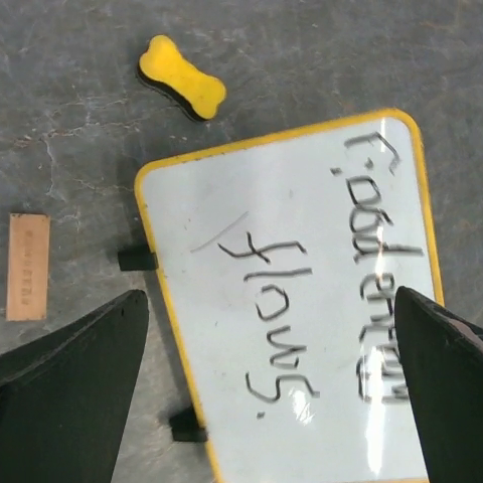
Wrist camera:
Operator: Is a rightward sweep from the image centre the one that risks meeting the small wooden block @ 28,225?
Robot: No.
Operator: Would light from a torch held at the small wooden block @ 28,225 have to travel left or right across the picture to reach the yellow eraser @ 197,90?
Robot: Right.
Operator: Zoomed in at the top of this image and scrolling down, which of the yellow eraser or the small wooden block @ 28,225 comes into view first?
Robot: The yellow eraser.
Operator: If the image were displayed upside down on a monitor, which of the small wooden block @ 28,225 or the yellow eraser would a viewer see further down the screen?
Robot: The yellow eraser.
